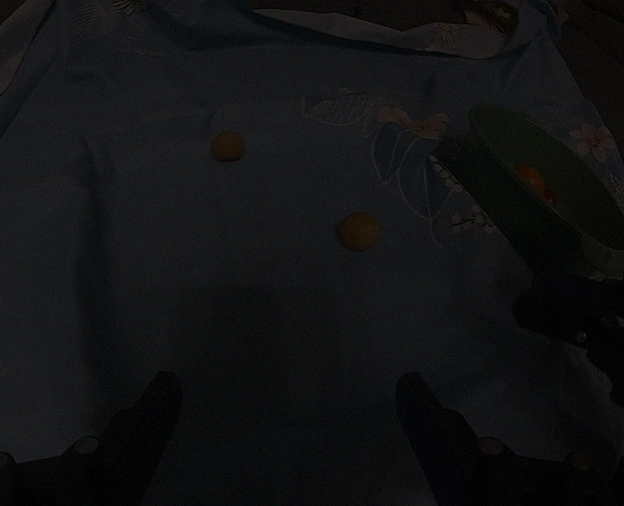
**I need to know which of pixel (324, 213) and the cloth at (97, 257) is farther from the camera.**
Pixel (324, 213)

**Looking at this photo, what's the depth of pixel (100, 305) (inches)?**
6.1 inches

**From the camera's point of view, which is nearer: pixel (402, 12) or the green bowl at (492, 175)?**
The green bowl at (492, 175)

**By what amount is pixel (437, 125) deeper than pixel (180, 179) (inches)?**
3.2 inches

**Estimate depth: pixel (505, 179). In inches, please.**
8.6 inches

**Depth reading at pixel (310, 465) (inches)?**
5.4 inches

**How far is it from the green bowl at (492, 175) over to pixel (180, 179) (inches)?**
9.3 inches

